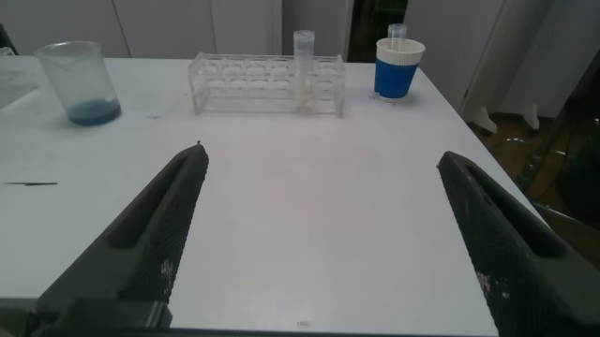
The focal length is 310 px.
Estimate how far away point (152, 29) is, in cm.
132.5
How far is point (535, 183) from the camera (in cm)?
140.6
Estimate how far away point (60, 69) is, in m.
0.398
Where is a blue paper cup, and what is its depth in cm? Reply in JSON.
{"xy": [397, 64], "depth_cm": 49.0}
